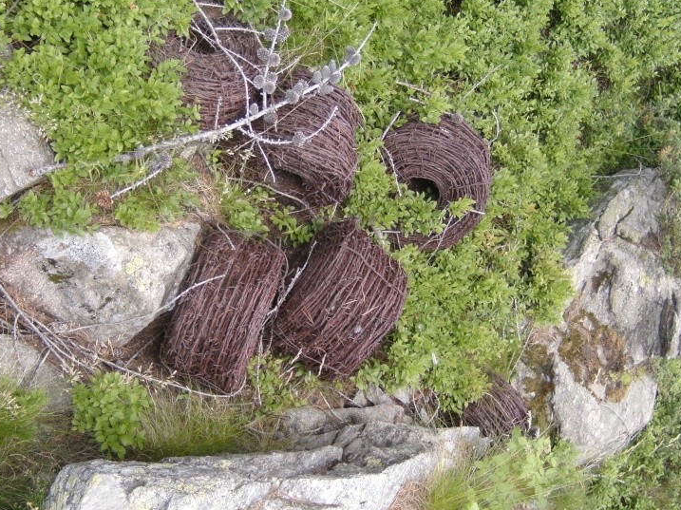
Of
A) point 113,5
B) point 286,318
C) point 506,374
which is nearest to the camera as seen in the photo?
point 113,5

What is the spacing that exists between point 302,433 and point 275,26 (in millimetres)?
3151

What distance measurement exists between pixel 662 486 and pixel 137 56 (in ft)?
23.5

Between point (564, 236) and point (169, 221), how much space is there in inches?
153

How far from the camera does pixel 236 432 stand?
175 inches

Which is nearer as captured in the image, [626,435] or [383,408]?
[383,408]

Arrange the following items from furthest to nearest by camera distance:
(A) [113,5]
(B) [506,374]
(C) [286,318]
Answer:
(B) [506,374] > (C) [286,318] > (A) [113,5]

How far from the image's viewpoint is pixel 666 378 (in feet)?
22.2

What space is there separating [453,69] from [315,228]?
2064mm

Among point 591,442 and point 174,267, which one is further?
point 591,442

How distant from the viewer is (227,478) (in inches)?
138

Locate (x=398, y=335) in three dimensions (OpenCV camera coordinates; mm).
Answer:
(498, 695, 5226)

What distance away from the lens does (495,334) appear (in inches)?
225

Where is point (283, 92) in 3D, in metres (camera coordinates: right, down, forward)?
(-0.41, -1.17, 4.35)

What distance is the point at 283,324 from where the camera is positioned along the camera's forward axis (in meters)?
4.51

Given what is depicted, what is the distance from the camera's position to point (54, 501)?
331 centimetres

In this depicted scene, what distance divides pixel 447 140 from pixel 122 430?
130 inches

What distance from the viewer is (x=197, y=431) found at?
4.23 m

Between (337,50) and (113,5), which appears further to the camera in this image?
(337,50)

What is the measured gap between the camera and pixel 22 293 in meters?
3.94

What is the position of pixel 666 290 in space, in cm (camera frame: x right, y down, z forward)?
(332, 36, 624)

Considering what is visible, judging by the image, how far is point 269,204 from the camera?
474 cm

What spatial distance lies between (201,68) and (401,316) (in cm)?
261
